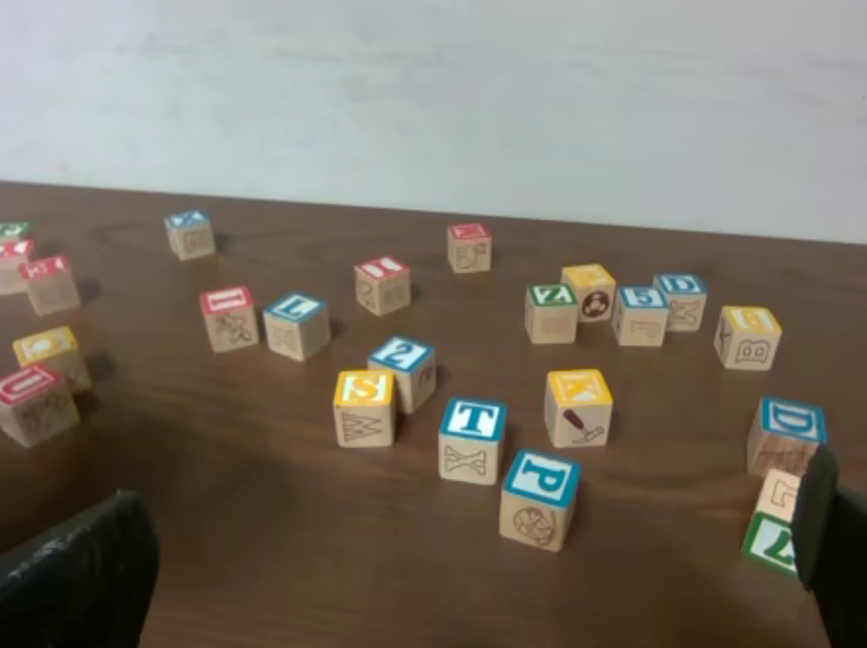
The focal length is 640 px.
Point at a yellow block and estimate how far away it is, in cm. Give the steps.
Position in the image: (580, 389)
Endpoints: (554, 390), (607, 385)
Apparent span = sqrt((607 - 554)^2 + (390 - 385)^2) = 53 px
Real span ≈ 2.9 cm
Distance = focal length * real span / apparent span = 640 * 2.9 / 53 = 35.0 cm
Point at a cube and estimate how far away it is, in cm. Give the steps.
Position in the image: (541, 486)
Endpoints: (528, 543), (548, 455)
Apparent span = sqrt((548 - 528)^2 + (543 - 455)^2) = 90 px
Real span ≈ 4.2 cm
Distance = focal length * real span / apparent span = 640 * 4.2 / 90 = 29.9 cm
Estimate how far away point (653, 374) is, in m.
0.414
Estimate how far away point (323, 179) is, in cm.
62.8
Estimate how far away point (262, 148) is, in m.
0.620
